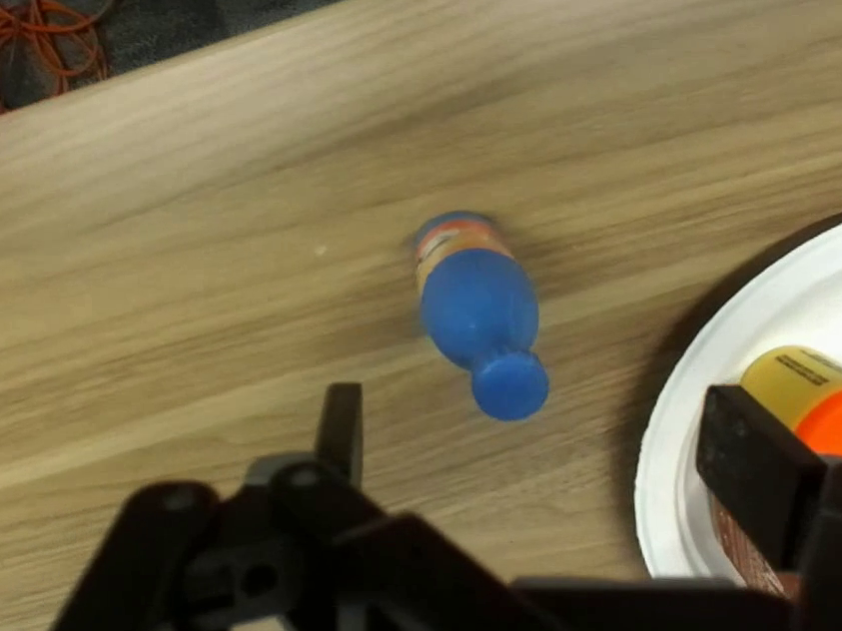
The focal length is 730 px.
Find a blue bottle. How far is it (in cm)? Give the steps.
Location: (477, 295)
Opposite edges: (436, 346), (531, 284)
Span in pixels = sqrt((531 - 436)**2 + (346 - 284)**2) = 113 px
Real span ~ 3.1 cm
Depth = focal length * real span / span in pixels = 730 * 3.1 / 113 = 20.0 cm
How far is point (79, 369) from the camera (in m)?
0.277
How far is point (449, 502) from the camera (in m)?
0.304
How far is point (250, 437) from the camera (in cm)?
29.0
